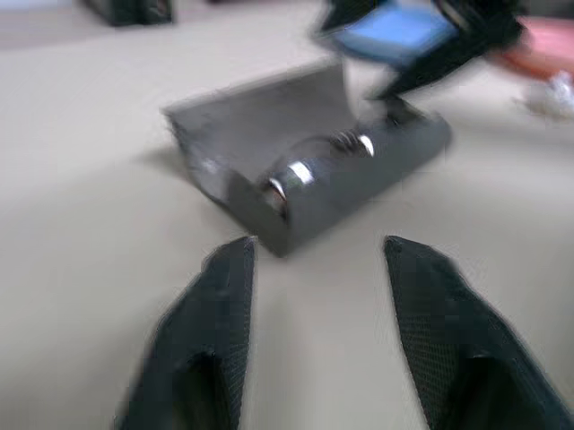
Distance of point (508, 72) from the lens?
15.6 inches

Please tell me the depth of point (205, 277) as seen from the camera.
3.0 inches

Say the depth of point (410, 155).
8.5 inches

How far back from the lens is point (471, 20)?
7.2 inches

